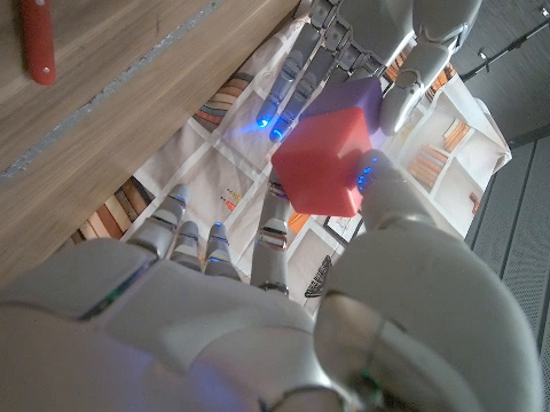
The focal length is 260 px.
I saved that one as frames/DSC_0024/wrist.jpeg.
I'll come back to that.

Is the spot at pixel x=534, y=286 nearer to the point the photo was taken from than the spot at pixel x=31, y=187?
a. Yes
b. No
b. No
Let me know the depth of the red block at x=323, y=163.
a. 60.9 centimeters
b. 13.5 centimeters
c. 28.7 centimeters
b. 13.5 centimeters
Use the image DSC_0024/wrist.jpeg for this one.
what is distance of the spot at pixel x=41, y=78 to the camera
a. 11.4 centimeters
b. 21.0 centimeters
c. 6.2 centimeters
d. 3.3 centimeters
b. 21.0 centimeters
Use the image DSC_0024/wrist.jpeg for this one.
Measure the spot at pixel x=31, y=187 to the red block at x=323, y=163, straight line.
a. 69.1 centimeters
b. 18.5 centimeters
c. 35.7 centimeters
c. 35.7 centimeters
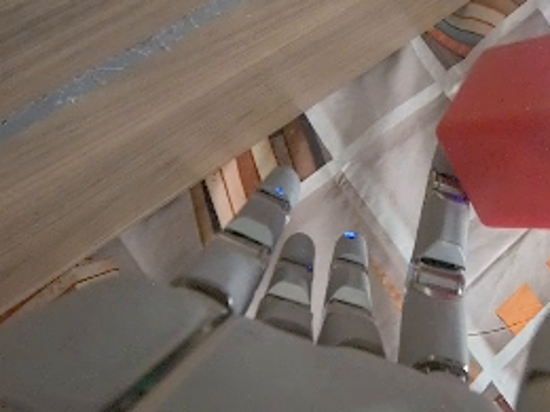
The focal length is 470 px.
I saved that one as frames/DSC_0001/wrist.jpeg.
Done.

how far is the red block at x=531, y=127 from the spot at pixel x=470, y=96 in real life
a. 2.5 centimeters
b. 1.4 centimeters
a. 2.5 centimeters
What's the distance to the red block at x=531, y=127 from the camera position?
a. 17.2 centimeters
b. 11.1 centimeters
b. 11.1 centimeters
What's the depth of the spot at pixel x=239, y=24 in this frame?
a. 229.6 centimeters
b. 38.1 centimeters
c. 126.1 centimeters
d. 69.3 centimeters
b. 38.1 centimeters
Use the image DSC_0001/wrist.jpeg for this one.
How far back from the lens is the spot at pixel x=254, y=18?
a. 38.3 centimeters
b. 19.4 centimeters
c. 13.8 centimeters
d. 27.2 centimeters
a. 38.3 centimeters
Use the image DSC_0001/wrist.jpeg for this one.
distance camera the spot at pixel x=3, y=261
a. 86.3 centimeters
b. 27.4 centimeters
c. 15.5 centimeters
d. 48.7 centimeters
d. 48.7 centimeters
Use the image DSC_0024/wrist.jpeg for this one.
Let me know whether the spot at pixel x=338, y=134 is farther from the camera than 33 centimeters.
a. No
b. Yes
a. No
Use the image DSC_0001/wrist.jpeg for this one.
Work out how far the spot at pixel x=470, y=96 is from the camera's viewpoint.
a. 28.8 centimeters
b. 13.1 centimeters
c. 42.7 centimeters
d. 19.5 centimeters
b. 13.1 centimeters
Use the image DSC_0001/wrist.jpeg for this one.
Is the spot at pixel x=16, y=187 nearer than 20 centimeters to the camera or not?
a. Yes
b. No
b. No
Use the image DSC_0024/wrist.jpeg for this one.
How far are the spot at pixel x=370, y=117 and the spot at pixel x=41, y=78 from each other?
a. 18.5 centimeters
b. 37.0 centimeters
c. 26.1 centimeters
c. 26.1 centimeters
